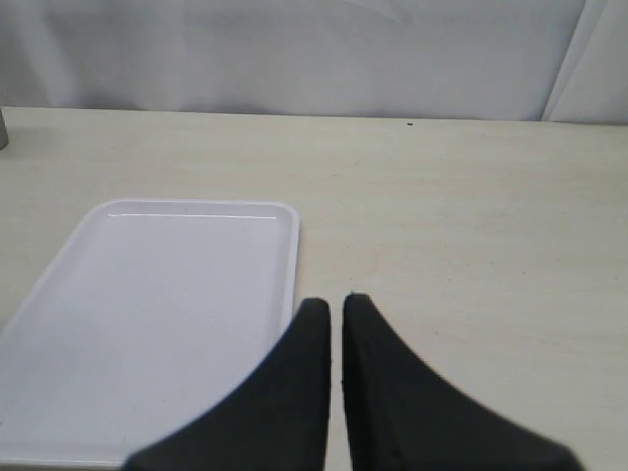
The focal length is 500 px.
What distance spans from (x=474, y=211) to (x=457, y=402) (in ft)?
1.54

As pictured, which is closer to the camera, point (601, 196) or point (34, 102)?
point (601, 196)

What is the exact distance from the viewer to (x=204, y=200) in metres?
0.52

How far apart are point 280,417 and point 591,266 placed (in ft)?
1.48

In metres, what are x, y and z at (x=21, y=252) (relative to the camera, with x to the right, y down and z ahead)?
(-0.262, 0.015, 0.453)

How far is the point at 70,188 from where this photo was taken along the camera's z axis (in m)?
0.55

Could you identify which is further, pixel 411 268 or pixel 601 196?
pixel 601 196

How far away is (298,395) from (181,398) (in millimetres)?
284

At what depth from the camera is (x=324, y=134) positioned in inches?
26.23

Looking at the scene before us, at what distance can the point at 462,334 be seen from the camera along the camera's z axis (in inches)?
14.79

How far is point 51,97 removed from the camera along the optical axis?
0.75 m

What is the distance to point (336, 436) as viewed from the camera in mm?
312

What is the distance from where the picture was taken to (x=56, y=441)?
307 mm

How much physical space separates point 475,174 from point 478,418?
54.7cm

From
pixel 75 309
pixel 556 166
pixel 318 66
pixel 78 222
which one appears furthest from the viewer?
pixel 318 66

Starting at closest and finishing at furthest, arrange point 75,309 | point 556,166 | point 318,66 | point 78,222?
point 75,309 < point 78,222 < point 556,166 < point 318,66

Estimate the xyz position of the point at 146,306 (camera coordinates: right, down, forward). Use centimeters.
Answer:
(-13.2, 5.6, 39.8)

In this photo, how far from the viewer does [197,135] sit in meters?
0.66

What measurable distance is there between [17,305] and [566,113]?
2.265 feet

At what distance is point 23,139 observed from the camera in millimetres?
643

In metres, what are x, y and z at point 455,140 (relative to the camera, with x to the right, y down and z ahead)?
(0.186, -0.124, 0.652)

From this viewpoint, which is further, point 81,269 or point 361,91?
point 361,91

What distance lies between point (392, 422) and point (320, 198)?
0.47 metres
